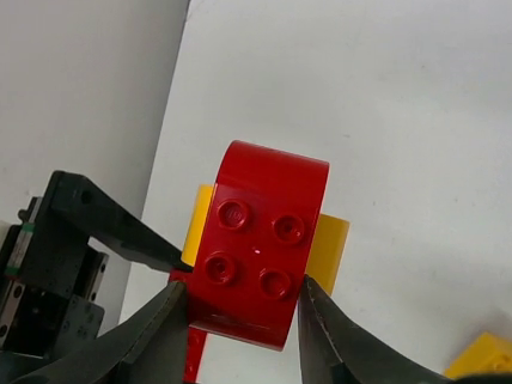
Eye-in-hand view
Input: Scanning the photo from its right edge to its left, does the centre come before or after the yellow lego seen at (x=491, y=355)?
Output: after
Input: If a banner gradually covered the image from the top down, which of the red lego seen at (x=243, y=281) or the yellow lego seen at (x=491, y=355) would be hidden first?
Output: the red lego
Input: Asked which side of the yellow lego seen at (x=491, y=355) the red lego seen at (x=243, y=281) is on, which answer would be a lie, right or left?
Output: right
